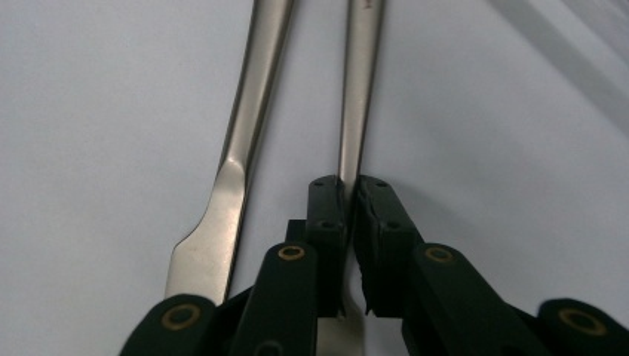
Camera-to-point (x=475, y=140) range? I need it in centimeters.
Answer: 10.5 cm
Say the depth of point (x=327, y=60). I need it in centimeters.
Answer: 10.6 cm
Is point (x=426, y=88) at less than 5 cm from the camera? True or false?
Answer: False
what depth is point (x=209, y=252) at
I need it in centimeters.
Answer: 10.9 cm
Distance of point (x=266, y=166) from the lens? I need it in centimeters.
Answer: 10.8 cm
